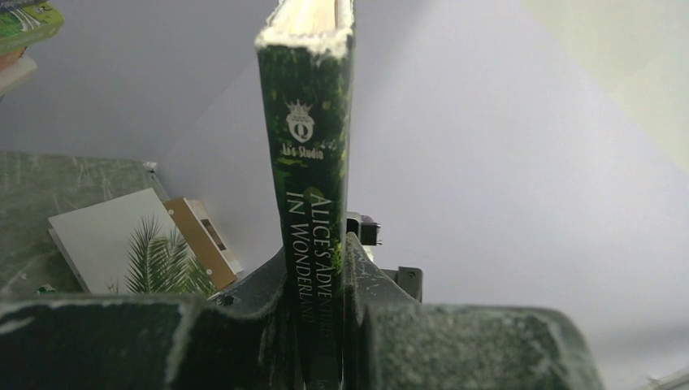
Q1. Could you figure out which of the surface at column 653, row 313 and the surface at column 227, row 300 is farther away?
1. the surface at column 227, row 300
2. the surface at column 653, row 313
A1. 2

Q2. Checking: how far is the surface at column 136, row 67 from my camera right now?
1. 66 cm
2. 105 cm
A2. 1

Q3. Roughly how far is the surface at column 642, row 236 from the surface at column 426, row 220 in the actual scene?
1. 80 cm
2. 37 cm
3. 119 cm
4. 54 cm
A3. 2

Q4. How far off is the surface at column 372, row 166 from whoever took this picture?
1. 74 cm
2. 110 cm
A4. 1

